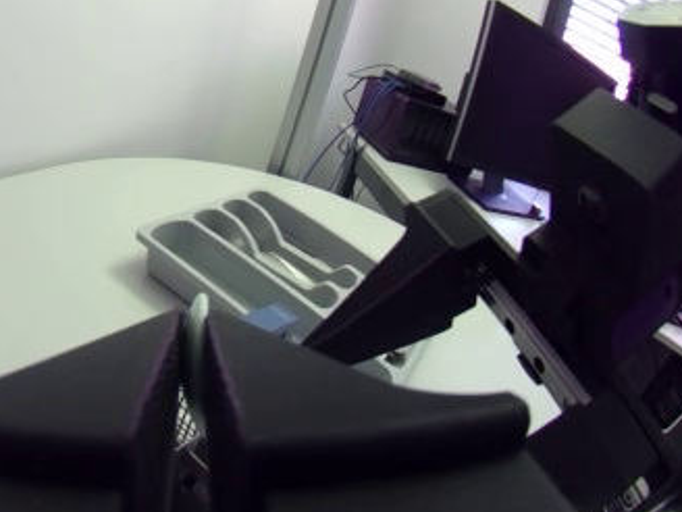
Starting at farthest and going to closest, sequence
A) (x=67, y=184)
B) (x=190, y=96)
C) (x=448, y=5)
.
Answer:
(x=448, y=5)
(x=190, y=96)
(x=67, y=184)

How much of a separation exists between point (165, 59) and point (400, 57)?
1544 millimetres

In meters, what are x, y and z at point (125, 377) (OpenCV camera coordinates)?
(-0.028, 0.017, 0.057)

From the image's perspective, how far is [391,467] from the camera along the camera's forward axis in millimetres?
44

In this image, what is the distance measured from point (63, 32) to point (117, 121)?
0.774ft

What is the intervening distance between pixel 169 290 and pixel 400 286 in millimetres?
448

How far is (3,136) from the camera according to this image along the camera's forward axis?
57.0cm

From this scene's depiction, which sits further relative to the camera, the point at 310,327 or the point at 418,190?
the point at 418,190

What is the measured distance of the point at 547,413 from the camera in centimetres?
64.1

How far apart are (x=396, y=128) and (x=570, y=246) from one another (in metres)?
1.259

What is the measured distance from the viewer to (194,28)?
33.14 inches

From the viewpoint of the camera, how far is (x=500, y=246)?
174 millimetres

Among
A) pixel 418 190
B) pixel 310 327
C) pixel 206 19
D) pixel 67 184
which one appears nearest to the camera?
pixel 310 327

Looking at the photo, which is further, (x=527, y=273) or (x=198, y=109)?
(x=198, y=109)

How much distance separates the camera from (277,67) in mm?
1211

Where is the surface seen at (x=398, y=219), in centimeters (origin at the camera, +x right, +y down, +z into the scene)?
(15.6, -9.4, 126.9)

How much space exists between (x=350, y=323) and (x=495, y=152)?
1250 mm

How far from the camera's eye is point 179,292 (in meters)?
0.545

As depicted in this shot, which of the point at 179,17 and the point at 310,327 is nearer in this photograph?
the point at 310,327

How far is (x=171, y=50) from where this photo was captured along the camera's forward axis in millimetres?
819

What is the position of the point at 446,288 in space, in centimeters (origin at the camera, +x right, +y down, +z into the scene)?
(4.2, 1.3, 18.3)

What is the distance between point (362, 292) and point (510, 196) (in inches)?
60.31

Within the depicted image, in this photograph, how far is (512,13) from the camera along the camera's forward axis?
108.4cm
